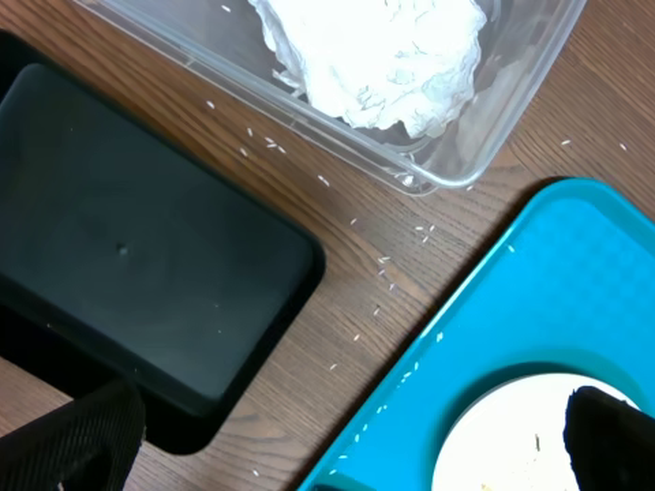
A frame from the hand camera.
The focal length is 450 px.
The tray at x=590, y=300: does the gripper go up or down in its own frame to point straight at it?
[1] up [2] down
[2]
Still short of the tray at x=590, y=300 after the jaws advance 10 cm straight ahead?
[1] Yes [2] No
[1]
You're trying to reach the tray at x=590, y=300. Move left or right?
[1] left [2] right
[2]
